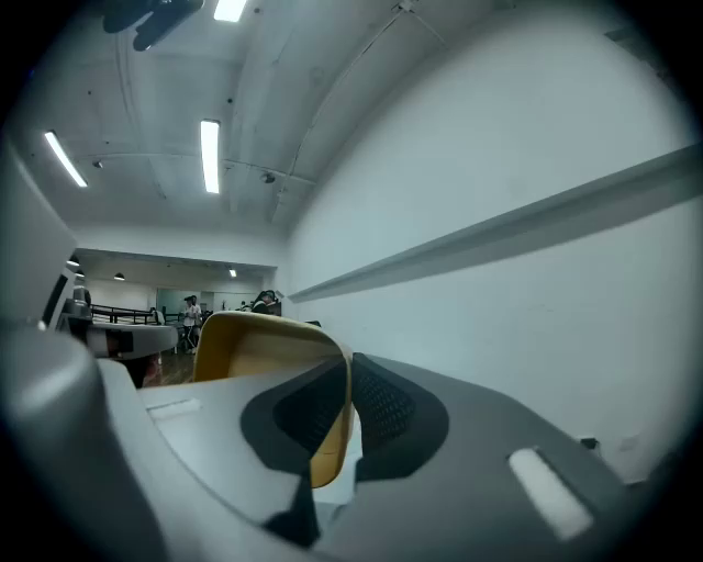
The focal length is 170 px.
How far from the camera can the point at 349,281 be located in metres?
1.71

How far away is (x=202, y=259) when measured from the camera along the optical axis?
2639mm

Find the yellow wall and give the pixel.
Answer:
[259,351]

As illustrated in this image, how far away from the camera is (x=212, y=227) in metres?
2.78

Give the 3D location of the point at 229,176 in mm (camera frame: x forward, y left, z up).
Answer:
(2009, 1933, 1598)

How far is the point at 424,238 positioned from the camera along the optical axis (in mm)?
854

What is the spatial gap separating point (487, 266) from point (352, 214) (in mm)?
1152

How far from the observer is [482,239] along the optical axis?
2.376ft

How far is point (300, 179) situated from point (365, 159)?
1.28 m

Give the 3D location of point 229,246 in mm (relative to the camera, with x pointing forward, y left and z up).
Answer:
(2948, 2548, 650)

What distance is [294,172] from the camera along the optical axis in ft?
6.89

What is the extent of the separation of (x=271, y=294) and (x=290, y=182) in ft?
6.21

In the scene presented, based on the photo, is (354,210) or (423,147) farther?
(354,210)

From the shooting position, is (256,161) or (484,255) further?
(256,161)

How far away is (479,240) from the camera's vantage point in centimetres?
73.9

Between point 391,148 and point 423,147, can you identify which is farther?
point 391,148

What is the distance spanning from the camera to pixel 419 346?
100.7 centimetres

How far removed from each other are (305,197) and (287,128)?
1.27 meters
